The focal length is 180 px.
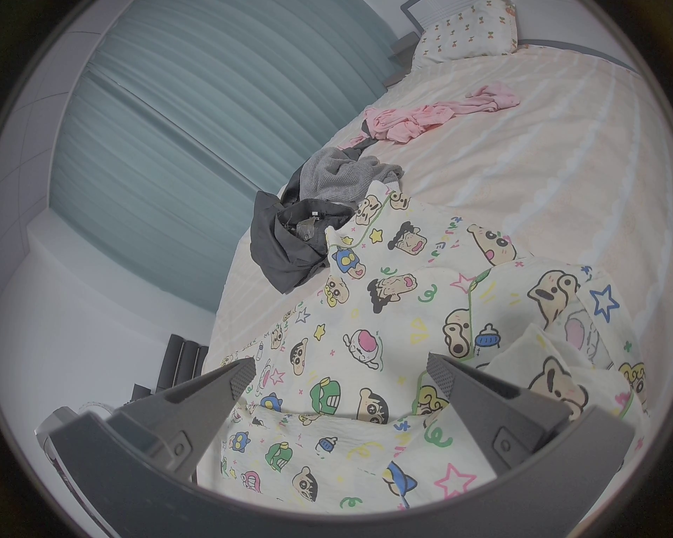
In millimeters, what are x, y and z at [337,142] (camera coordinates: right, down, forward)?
(3, -623, 789)

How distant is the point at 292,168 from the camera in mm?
1297

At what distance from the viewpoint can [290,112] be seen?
1.03m

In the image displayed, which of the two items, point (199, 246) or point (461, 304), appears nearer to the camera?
point (461, 304)

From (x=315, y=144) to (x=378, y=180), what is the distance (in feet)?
4.16

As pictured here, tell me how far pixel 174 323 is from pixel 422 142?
2.49 metres

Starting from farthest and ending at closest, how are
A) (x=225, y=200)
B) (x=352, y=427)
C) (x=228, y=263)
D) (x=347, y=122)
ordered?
(x=228, y=263) → (x=225, y=200) → (x=347, y=122) → (x=352, y=427)

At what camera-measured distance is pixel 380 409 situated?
14.1cm

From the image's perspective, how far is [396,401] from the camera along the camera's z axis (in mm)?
136

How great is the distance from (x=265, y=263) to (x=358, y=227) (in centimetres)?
20.4

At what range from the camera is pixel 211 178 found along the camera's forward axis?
117.2 centimetres

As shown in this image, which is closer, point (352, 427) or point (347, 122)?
point (352, 427)

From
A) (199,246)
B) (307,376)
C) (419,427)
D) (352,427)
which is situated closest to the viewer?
(419,427)

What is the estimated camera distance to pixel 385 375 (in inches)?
6.13

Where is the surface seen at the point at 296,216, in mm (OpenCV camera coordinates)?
(-73, -97, 325)

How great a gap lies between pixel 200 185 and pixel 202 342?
1.67 m

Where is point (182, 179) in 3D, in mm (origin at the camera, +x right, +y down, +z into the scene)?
(-1247, -723, 1096)

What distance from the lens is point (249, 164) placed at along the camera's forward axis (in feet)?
3.89

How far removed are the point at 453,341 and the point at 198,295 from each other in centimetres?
243.6

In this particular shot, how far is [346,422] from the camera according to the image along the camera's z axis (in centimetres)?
14.3

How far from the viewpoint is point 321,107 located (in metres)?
1.06

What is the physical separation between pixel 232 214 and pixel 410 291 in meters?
1.65

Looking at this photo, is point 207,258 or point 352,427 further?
point 207,258
